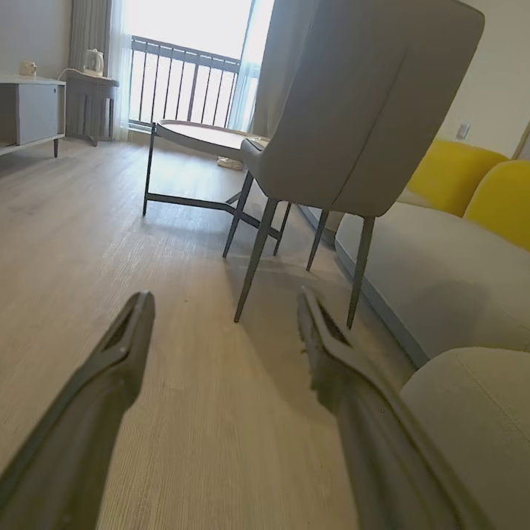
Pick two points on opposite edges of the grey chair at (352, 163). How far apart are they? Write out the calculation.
Actual size ≈ 39.0 cm
Edge pixels: (276, 129), (403, 186)
Size in pixels = √((403 - 276)² + (186 - 129)²) = 139 px
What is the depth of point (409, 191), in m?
2.020
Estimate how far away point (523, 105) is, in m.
1.940
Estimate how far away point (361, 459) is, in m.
0.063
